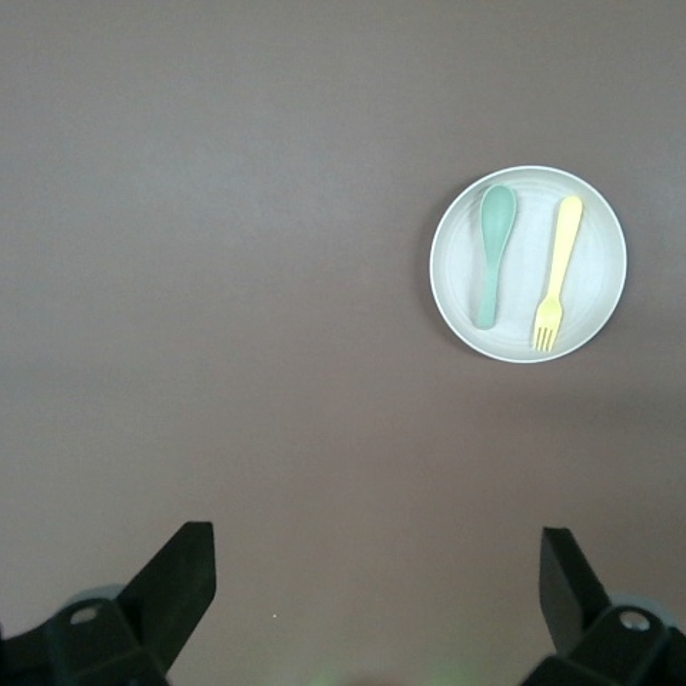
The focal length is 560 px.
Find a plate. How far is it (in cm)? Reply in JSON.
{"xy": [595, 282], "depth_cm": 57.9}
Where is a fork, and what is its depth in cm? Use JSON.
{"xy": [549, 310], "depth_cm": 58.2}
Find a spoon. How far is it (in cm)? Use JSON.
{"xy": [499, 200], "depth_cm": 55.6}
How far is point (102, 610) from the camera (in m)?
0.109
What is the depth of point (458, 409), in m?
0.616
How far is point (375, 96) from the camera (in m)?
0.561
